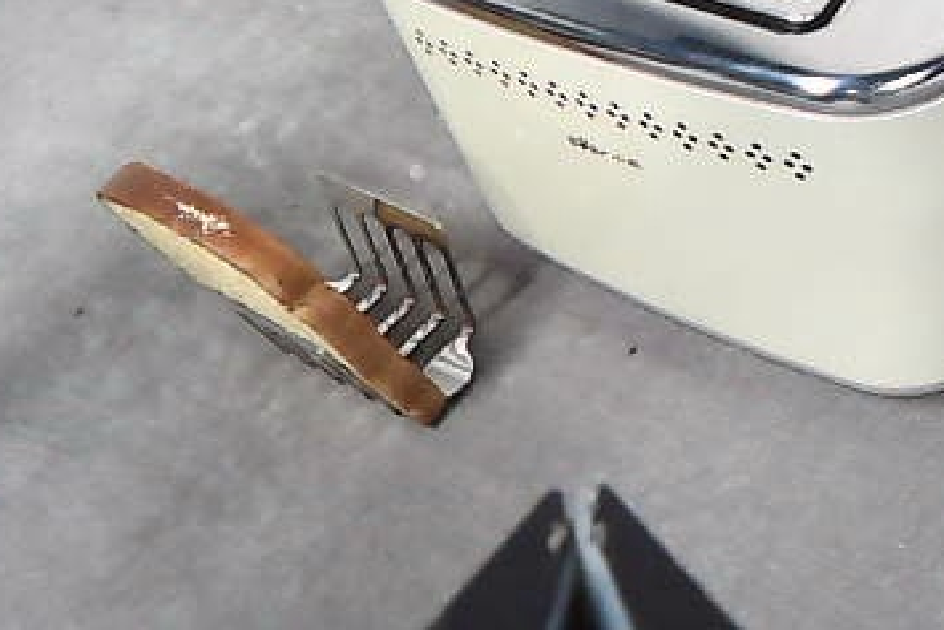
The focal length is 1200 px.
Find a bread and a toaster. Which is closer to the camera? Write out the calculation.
Bread: at (206, 237), depth ~ 42.6 cm
Toaster: at (745, 6), depth ~ 35.8 cm
Depths: 35.8 < 42.6
Closer to the camera: toaster
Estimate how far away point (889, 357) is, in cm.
43.5
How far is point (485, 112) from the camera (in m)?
0.459
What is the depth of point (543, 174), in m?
0.467
